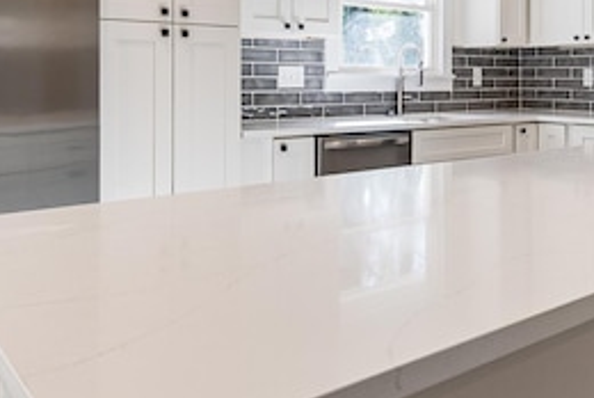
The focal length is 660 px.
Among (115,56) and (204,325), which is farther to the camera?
(115,56)

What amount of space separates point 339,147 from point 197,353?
8.50ft

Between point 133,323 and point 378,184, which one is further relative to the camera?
point 378,184

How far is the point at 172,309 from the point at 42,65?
1790mm

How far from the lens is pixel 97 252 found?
1035mm

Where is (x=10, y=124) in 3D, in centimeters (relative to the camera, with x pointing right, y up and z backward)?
(-93, 26, -230)

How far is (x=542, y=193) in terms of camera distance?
1.40 meters

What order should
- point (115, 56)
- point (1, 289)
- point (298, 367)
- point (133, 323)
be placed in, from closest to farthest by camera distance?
point (298, 367) → point (133, 323) → point (1, 289) → point (115, 56)

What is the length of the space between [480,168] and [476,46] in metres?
2.88

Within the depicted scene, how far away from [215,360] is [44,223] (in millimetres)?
712

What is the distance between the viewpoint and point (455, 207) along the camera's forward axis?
1.29 meters

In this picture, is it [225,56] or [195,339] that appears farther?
[225,56]

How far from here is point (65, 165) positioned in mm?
2416

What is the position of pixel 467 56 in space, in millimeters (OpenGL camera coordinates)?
(1223, 1021, -4474)

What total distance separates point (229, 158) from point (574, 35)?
2519 mm

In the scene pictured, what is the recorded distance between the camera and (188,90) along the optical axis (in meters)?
2.72

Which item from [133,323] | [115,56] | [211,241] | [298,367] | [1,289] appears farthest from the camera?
[115,56]

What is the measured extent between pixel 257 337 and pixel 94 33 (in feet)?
6.44

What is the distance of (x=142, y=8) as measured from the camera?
2.55 meters

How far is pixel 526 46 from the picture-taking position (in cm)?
443

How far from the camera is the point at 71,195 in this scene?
2.46 metres

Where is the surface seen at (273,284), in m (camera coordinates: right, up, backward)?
(-0.02, -0.10, -0.86)

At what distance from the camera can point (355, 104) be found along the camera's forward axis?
13.1ft
